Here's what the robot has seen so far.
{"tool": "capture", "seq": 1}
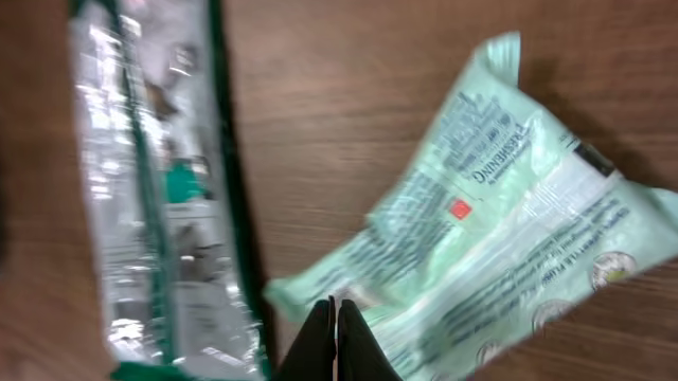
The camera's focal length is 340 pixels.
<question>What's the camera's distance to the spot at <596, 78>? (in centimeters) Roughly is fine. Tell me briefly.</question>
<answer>Estimated at 11cm.</answer>
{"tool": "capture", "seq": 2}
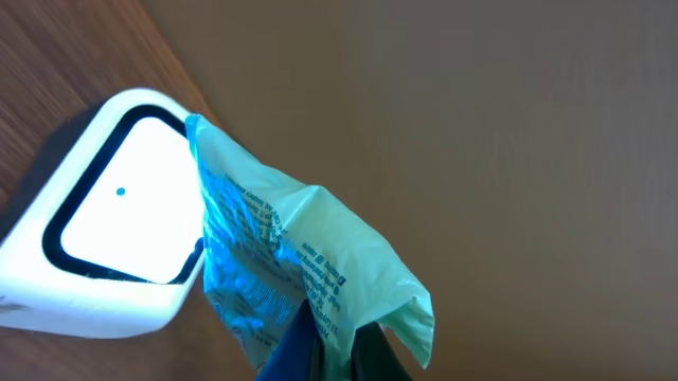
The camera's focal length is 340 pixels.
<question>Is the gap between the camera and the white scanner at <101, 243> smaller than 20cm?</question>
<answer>yes</answer>
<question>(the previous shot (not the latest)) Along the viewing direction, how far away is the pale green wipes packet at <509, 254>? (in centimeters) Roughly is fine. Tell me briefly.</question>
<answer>About 10cm from the camera.</answer>
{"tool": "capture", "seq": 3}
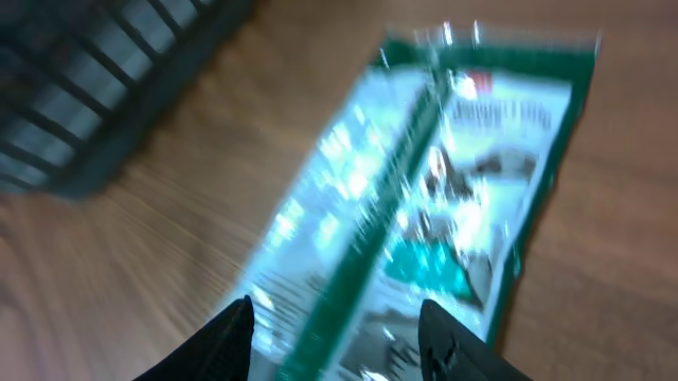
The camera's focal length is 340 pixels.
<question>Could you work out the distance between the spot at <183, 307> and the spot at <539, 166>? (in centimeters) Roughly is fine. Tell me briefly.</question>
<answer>About 23cm.</answer>
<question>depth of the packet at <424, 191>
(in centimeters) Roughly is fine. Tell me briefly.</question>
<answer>Around 19cm.</answer>
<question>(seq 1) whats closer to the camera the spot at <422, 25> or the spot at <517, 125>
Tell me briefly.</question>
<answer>The spot at <517, 125>, by the look of it.</answer>
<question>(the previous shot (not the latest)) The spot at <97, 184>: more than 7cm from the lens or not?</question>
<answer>yes</answer>
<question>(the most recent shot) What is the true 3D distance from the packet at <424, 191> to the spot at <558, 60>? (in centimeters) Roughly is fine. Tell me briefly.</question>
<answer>Just about 12cm.</answer>
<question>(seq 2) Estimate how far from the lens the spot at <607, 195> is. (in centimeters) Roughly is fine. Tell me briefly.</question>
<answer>Around 26cm.</answer>
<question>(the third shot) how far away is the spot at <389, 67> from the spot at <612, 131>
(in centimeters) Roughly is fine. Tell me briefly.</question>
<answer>Estimated: 14cm.</answer>
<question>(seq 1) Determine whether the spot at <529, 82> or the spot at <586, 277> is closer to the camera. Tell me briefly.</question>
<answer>Closer: the spot at <586, 277></answer>
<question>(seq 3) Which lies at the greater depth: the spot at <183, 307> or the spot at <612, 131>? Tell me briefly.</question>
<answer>I think the spot at <183, 307>.</answer>
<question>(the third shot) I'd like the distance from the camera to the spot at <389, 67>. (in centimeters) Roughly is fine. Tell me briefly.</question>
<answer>The spot at <389, 67> sits about 25cm away.</answer>
